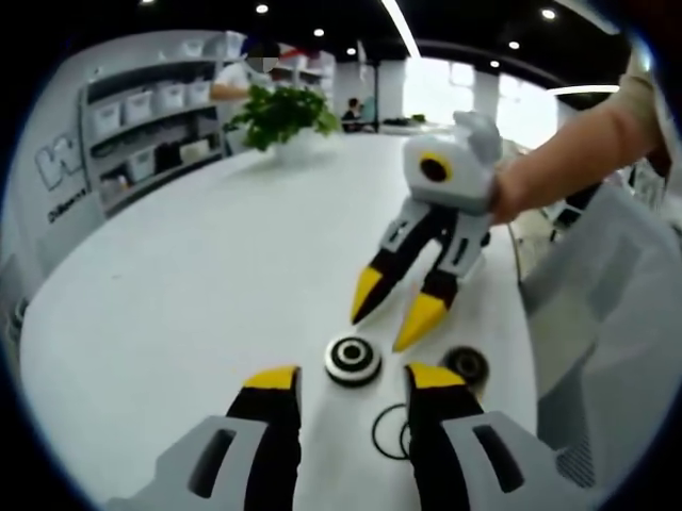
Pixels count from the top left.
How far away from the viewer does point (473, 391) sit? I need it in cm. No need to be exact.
12 centimetres
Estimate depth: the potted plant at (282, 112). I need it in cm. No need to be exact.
55 centimetres
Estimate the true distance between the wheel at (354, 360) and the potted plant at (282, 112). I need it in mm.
682 millimetres
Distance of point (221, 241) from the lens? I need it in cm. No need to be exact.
32 centimetres
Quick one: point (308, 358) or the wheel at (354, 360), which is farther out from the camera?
point (308, 358)
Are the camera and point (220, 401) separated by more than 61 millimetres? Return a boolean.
true
